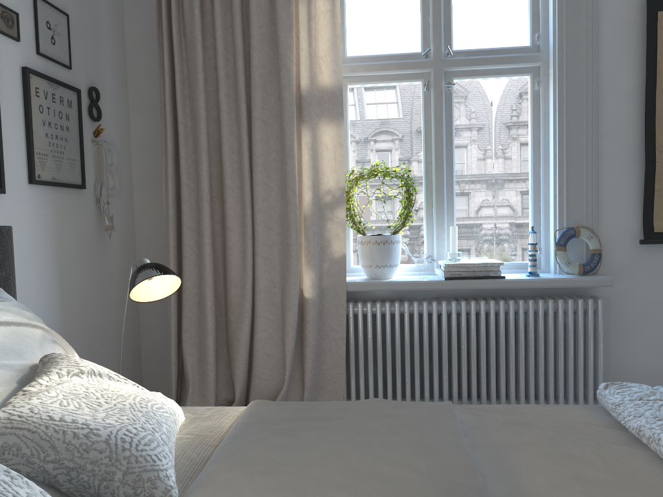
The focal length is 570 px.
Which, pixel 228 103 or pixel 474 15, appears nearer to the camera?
pixel 228 103

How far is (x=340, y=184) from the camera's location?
2.59 metres

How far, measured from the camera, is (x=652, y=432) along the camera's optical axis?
1.14 meters

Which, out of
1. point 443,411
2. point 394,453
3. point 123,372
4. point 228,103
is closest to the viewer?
point 394,453

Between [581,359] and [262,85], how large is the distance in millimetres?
1890

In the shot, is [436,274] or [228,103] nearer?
[228,103]

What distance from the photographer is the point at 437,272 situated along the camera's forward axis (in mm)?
2774

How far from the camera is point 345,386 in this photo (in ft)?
8.92

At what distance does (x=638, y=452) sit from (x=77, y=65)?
2425mm

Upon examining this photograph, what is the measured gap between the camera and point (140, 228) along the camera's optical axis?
292 centimetres

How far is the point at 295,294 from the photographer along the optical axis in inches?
100

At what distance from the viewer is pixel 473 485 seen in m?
0.96

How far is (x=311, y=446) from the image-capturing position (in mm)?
1076

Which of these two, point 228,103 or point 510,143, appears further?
point 510,143

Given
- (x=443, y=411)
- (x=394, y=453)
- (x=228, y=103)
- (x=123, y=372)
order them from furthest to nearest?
(x=123, y=372) > (x=228, y=103) > (x=443, y=411) > (x=394, y=453)

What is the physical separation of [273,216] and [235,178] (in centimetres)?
24

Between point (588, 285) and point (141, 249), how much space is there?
7.03ft

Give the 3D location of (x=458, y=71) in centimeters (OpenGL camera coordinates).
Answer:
(62, 92, -281)

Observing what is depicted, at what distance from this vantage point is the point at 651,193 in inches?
104

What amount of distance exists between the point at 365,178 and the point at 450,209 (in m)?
0.47

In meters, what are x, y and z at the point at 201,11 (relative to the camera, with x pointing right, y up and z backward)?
(-0.59, 1.13, -2.62)

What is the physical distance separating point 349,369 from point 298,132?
1.18 meters

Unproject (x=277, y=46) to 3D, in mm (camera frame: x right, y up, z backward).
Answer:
(-243, 954, -2581)
